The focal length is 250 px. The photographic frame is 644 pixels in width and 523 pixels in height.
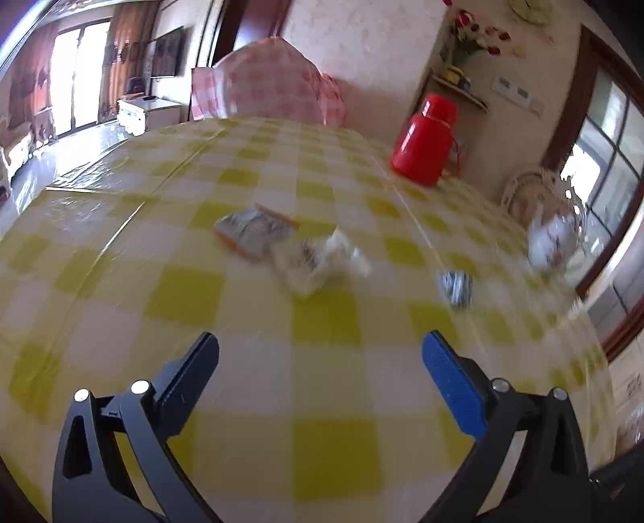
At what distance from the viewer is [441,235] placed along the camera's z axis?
37.8 centimetres

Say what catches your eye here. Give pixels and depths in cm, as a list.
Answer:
- orange-edged packet (254, 231): 21.3 cm
- pink checked chair cover (274, 87): 88.4 cm
- pale crumpled packet (318, 260): 21.7 cm
- red thermos jug (425, 147): 51.0 cm
- small grey packet (457, 284): 25.3 cm
- yellow checked tablecloth (322, 402): 14.3 cm

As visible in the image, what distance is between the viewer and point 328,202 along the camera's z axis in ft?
1.128

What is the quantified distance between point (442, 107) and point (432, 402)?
23.41 inches

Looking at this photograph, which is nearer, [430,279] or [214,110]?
[430,279]

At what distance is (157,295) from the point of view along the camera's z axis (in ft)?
0.530

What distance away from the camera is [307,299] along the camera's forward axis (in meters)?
0.205

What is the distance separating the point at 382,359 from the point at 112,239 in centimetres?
27.6

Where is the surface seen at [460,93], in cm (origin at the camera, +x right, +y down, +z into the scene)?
(68.2, -84.1, 85.1)

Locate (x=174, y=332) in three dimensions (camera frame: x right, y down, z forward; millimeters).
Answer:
(-102, 47, 147)

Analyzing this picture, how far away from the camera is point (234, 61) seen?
755mm

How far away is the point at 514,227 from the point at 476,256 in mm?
466

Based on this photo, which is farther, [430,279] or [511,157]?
[511,157]

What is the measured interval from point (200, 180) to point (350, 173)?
0.924 feet

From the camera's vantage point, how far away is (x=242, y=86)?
0.821 meters

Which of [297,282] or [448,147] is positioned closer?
[297,282]

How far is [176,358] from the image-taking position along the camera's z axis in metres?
0.134

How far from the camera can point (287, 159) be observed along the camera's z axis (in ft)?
1.428
